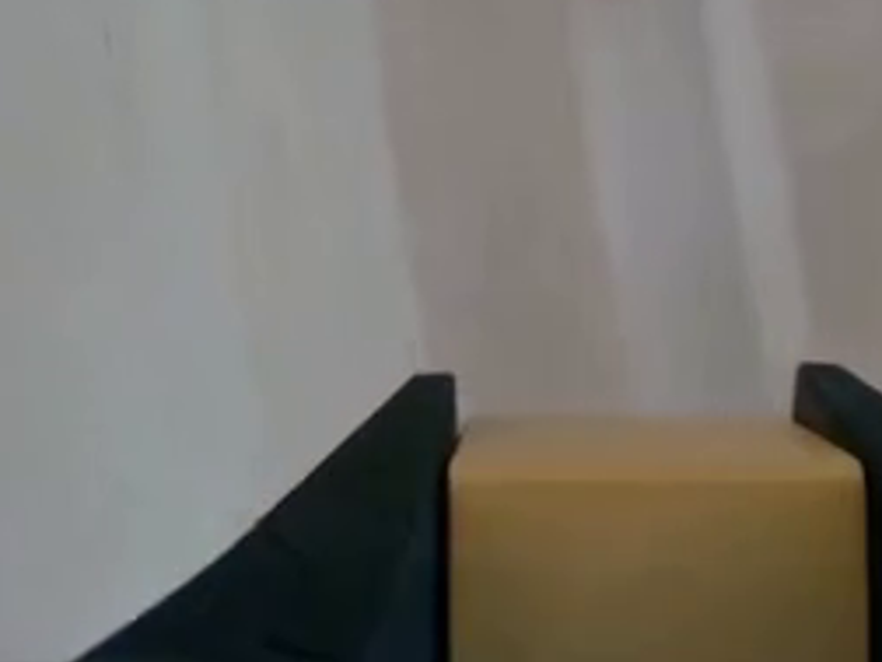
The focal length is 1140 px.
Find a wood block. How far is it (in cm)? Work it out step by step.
Pixel: (656, 537)
Edge pixels: (453, 639), (866, 639)
Apparent span = 866 - 453 = 413 px
Actual span: about 3.0 cm
Distance from the camera = focal length * actual span / apparent span = 1140 * 3.0 / 413 = 8.3 cm
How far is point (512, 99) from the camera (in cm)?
28.1
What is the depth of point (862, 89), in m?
0.263
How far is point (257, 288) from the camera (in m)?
0.295
